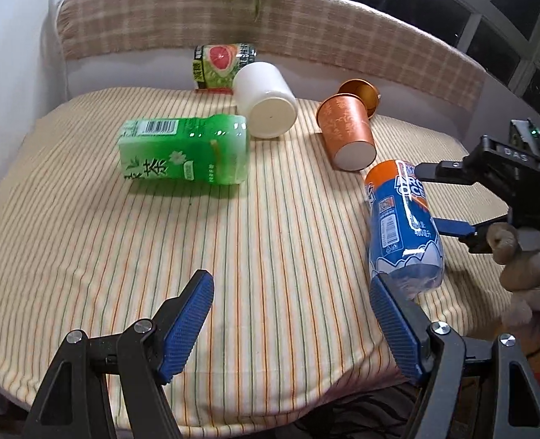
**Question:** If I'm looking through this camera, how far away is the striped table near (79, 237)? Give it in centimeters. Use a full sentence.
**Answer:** The striped table near (79, 237) sits 18.2 centimeters from the camera.

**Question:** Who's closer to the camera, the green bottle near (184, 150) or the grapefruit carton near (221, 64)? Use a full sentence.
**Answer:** Looking at the green bottle near (184, 150) and the grapefruit carton near (221, 64), what sits nearer the lens is the green bottle.

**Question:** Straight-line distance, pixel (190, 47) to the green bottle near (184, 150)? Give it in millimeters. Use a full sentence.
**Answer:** distance from pixel (190, 47) to the green bottle near (184, 150) is roughly 281 millimeters

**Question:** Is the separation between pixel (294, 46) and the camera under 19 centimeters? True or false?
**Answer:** False

